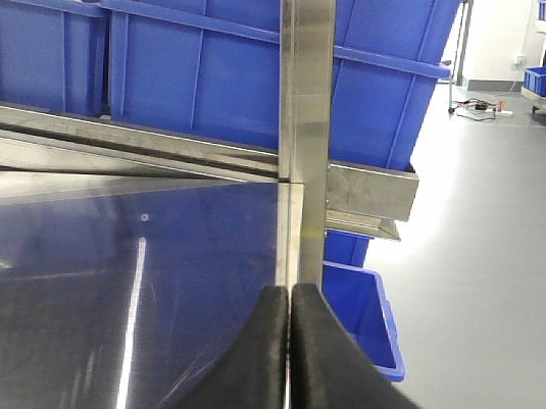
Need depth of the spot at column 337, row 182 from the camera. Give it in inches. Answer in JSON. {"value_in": 27.8}
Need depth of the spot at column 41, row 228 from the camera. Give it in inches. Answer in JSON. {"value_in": 20.8}
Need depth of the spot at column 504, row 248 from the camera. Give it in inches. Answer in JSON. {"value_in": 83.9}
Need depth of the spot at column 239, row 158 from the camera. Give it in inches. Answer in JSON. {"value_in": 27.4}
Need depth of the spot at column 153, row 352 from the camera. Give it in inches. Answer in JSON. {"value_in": 14.2}
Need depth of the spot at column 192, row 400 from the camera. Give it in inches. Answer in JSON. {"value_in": 2.9}
